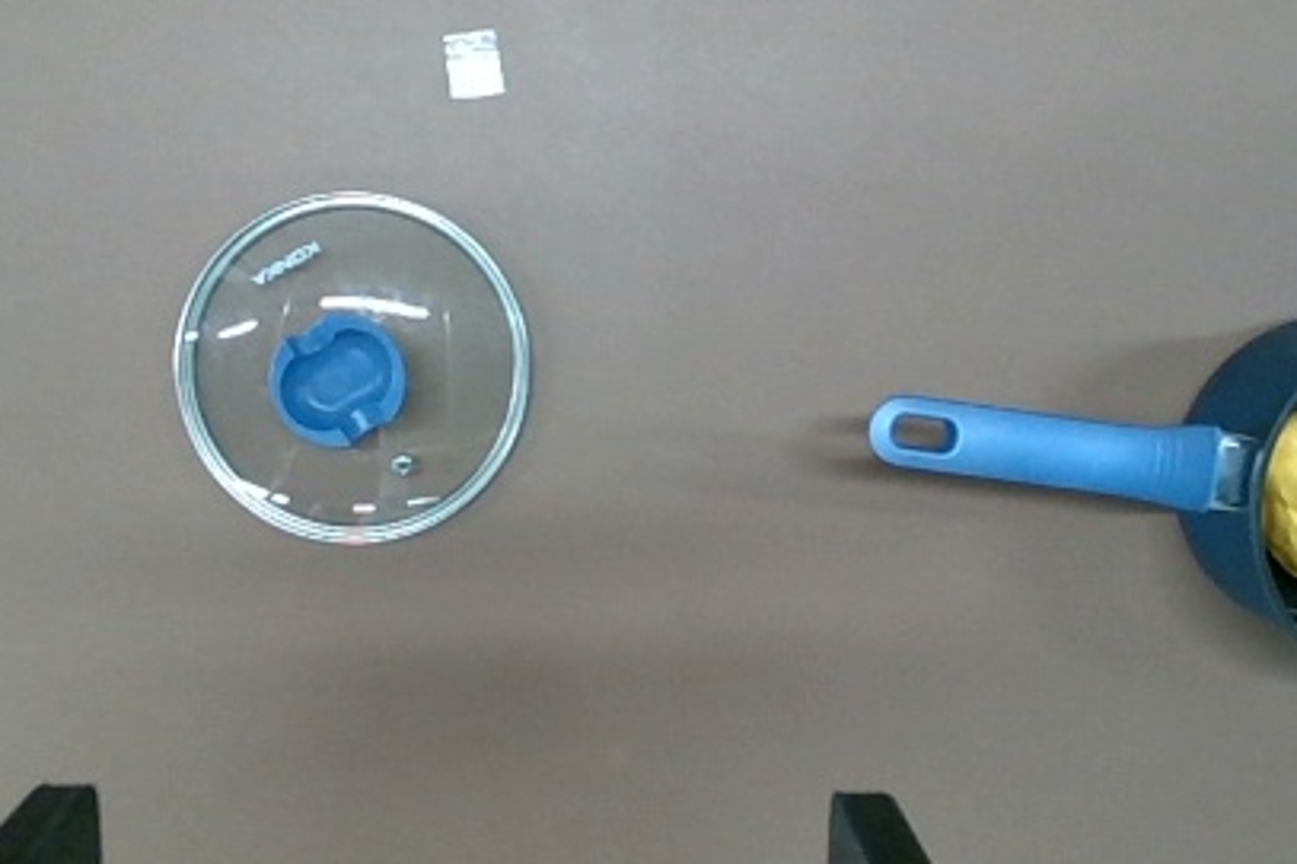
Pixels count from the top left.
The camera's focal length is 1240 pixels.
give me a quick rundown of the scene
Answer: A clear round lid with a blue knob lies on a plain grey-brown surface, with a small white square above it. On the right, a dark blue pan with a lighter blue handle is partly out of frame, with something yellow inside. Two dark gripper fingers show at the bottom edge.
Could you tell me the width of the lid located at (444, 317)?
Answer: 17.3 cm.
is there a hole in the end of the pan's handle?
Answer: Yes, the handle has an elongated hole near its end.
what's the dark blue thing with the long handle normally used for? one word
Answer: Cooking
